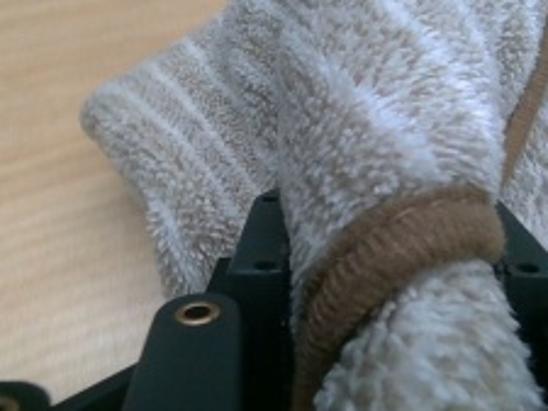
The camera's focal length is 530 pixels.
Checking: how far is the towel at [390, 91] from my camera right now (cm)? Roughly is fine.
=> 8 cm
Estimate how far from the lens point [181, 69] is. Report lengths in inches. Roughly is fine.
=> 5 in
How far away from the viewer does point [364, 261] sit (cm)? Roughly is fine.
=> 7 cm
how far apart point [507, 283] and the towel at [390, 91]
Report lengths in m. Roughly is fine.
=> 0.03 m
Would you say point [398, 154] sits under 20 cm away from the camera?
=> yes
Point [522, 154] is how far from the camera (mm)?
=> 106 mm
